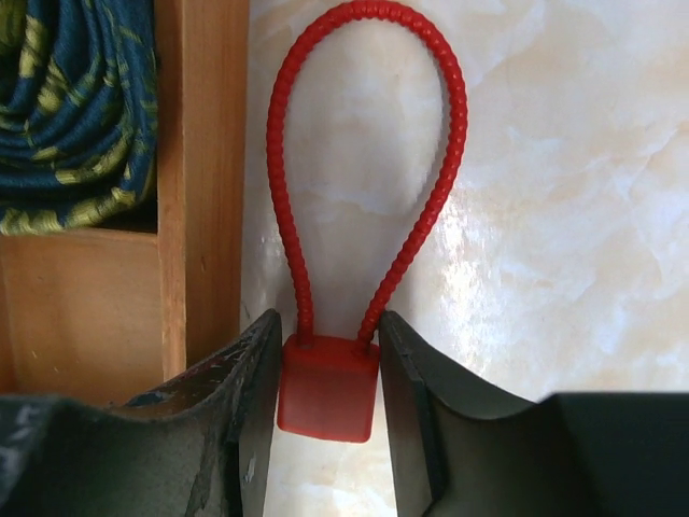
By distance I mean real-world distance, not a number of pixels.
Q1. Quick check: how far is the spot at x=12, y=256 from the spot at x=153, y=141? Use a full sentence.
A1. As the crow flies, the spot at x=12, y=256 to the spot at x=153, y=141 is 98 mm.

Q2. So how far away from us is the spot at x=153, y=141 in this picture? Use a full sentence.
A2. In this image, the depth of the spot at x=153, y=141 is roughly 85 mm.

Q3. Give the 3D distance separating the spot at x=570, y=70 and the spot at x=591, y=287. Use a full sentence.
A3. The spot at x=570, y=70 and the spot at x=591, y=287 are 71 mm apart.

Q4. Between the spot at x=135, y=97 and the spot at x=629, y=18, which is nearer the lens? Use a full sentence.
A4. From the camera's viewpoint, the closer of the spot at x=629, y=18 and the spot at x=135, y=97 is the spot at x=135, y=97.

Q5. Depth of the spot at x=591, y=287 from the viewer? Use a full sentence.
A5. The distance from the camera to the spot at x=591, y=287 is 145 mm.

